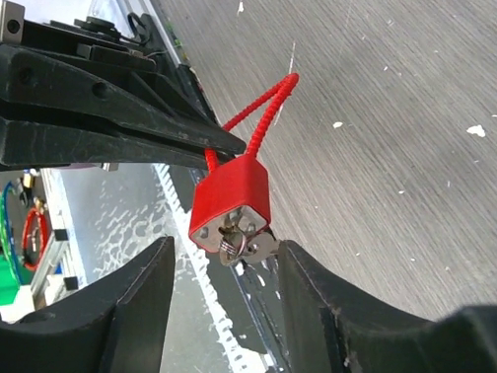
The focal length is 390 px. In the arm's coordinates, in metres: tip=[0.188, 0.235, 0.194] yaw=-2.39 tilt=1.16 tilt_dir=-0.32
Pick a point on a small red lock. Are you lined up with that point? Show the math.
Small red lock: at (233, 194)
Going straight down, the gripper lands at: (225, 246)
Error right in the image ≈ 0.003 m
Error up in the image ≈ 0.019 m
Image right, in the arm's axes = (cos(yaw), sin(yaw)) = (cos(-2.39), sin(-2.39)) = (-0.731, -0.683)
Image up, in the arm's axes = (-sin(yaw), cos(yaw)) = (0.683, -0.731)
Move = error right × image right + error up × image up = 0.003 × (-0.731, -0.683) + 0.019 × (0.683, -0.731) = (0.011, -0.016) m
Goal = tip + move = (0.188, 0.235) + (0.011, -0.016) = (0.199, 0.219) m
Length of the move = √(0.011² + (-0.016)²) = 0.019 m
Lined up (within 0.02 m)? 0.019 < 0.02, so yes
